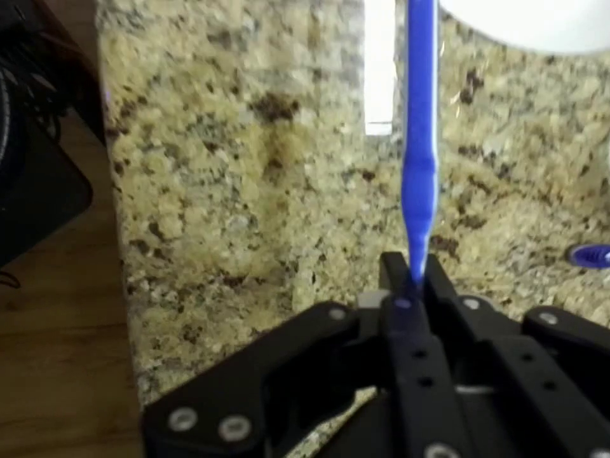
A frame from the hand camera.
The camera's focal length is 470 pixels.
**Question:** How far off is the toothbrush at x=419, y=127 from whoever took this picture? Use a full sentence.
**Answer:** The toothbrush at x=419, y=127 lies at roughly 12.8 centimeters from the camera.

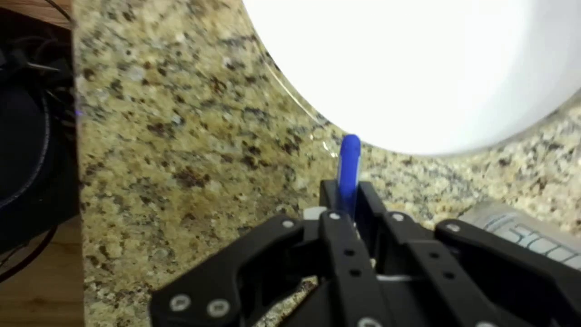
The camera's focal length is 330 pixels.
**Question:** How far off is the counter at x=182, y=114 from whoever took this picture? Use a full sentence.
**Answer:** The counter at x=182, y=114 lies at roughly 24.9 centimeters from the camera.

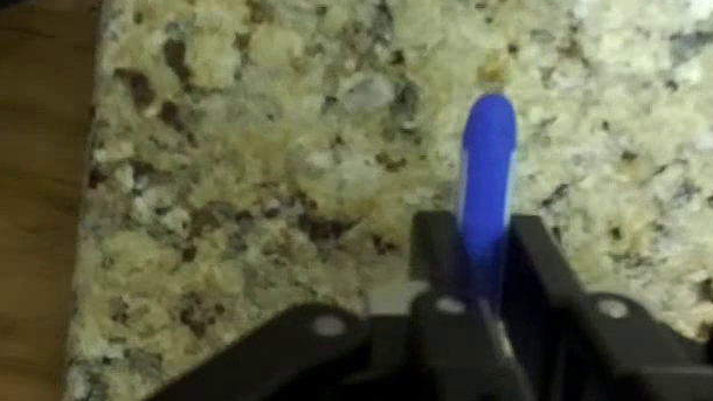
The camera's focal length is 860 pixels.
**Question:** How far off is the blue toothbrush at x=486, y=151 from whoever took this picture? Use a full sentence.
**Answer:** The blue toothbrush at x=486, y=151 lies at roughly 15.3 centimeters from the camera.

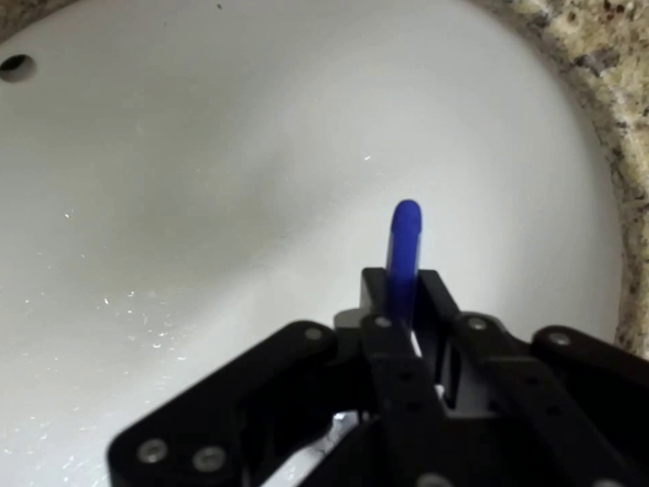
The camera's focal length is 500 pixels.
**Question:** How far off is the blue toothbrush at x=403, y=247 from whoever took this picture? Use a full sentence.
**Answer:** The blue toothbrush at x=403, y=247 lies at roughly 15.3 centimeters from the camera.

